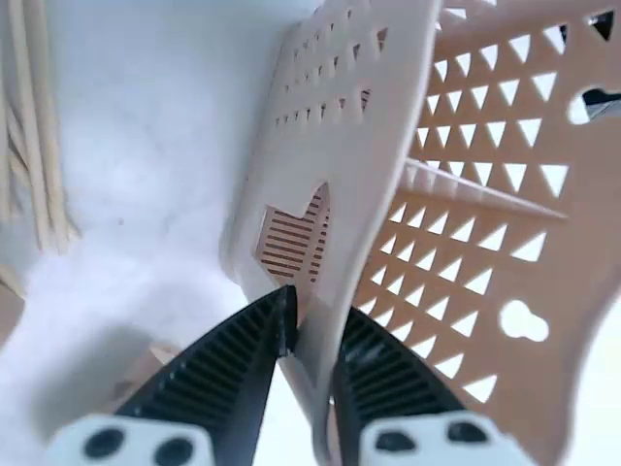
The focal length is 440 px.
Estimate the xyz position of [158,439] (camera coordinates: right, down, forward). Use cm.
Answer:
(-2.6, 3.4, 7.2)

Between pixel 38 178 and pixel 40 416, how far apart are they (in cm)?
12.2

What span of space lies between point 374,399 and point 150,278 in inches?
6.85

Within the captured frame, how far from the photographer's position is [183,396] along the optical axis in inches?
3.42

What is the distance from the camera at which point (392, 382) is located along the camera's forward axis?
91 millimetres

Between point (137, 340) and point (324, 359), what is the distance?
16.5cm

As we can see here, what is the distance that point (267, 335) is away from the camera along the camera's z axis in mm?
109

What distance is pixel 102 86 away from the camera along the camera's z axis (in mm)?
203

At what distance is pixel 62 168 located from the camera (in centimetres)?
20.4

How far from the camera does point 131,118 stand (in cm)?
21.0

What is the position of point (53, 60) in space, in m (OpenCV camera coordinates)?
(-0.117, -0.076, 0.194)

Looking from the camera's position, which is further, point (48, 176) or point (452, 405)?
point (48, 176)

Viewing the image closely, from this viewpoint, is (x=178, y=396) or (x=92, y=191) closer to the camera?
(x=178, y=396)

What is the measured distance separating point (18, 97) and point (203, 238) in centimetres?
10.2

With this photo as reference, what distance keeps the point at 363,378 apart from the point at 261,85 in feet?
0.58

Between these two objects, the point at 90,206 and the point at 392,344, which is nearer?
the point at 392,344

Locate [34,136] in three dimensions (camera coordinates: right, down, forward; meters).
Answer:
(-0.126, -0.043, 0.195)

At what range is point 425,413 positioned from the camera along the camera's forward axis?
8.3 centimetres

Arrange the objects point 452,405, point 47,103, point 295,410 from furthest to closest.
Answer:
point 295,410
point 47,103
point 452,405

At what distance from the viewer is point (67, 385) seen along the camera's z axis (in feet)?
0.74

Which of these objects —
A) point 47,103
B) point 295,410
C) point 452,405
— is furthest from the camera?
point 295,410

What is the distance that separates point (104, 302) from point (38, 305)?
1.14 inches

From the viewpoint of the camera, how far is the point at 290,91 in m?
0.19
